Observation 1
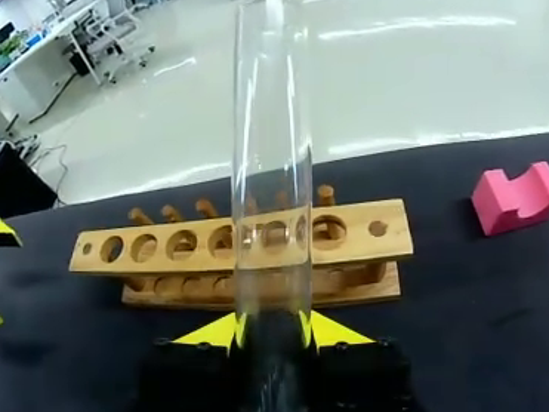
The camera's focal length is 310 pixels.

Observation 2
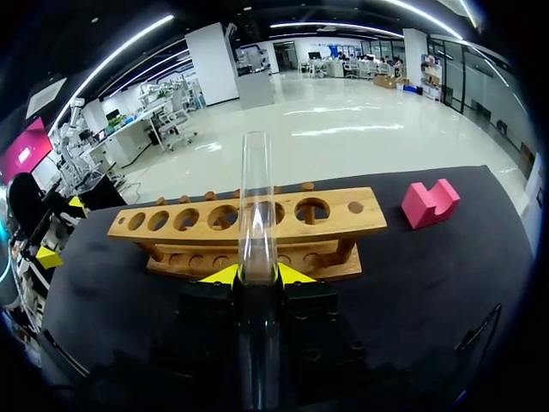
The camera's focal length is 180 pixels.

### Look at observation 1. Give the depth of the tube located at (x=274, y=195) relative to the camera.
0.1 m

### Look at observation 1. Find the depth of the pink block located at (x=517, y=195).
0.2 m

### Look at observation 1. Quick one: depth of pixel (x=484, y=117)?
1.3 m

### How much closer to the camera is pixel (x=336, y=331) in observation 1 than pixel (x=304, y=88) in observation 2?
3.8 m

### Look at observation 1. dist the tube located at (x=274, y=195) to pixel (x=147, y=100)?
2.3 m

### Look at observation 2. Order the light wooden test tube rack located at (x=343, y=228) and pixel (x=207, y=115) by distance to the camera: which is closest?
the light wooden test tube rack located at (x=343, y=228)

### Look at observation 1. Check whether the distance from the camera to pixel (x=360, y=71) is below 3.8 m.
yes

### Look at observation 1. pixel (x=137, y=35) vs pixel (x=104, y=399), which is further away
pixel (x=137, y=35)

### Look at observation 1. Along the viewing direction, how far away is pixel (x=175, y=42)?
2.7 m

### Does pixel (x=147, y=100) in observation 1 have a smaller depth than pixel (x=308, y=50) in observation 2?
yes

